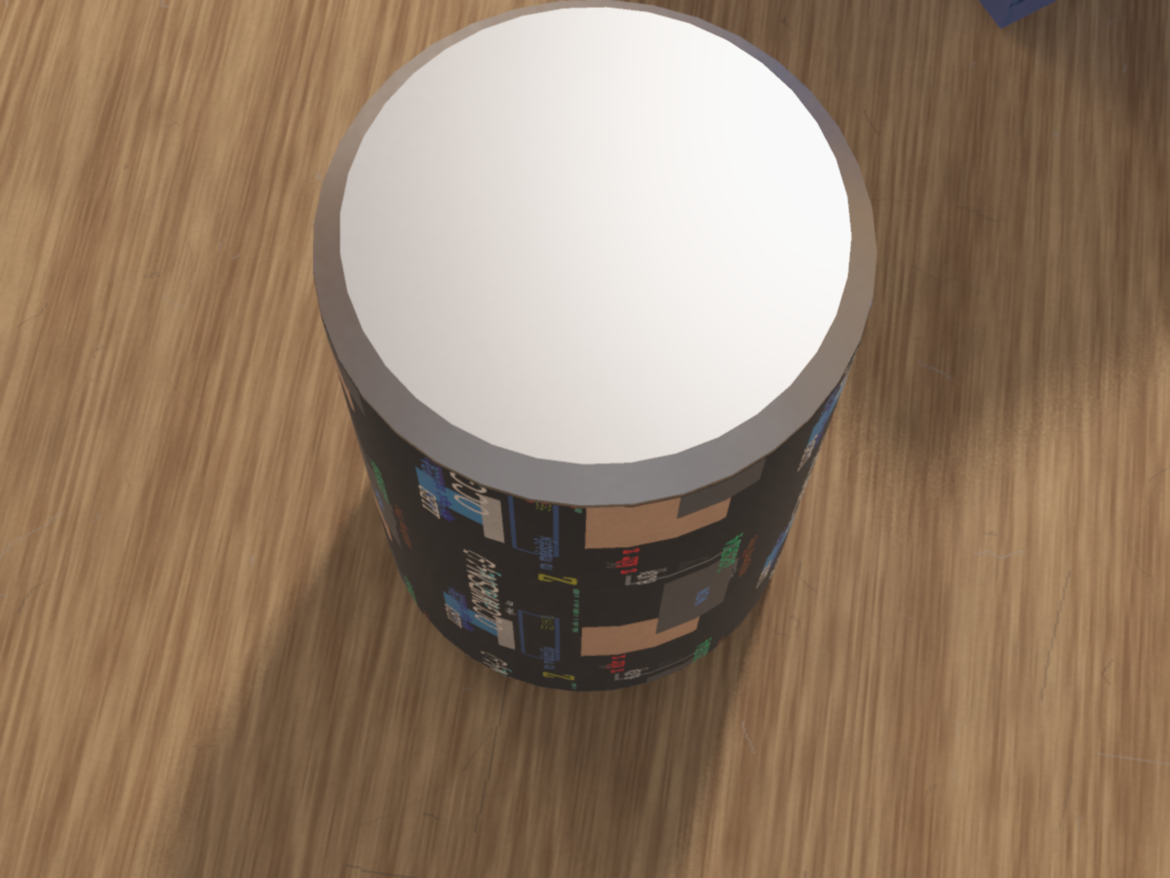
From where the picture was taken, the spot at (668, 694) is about 12.8 in away.
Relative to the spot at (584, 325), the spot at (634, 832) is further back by 3.4 in.
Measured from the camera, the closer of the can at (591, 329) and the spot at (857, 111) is the can at (591, 329).
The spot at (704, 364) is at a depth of 9.0 in.
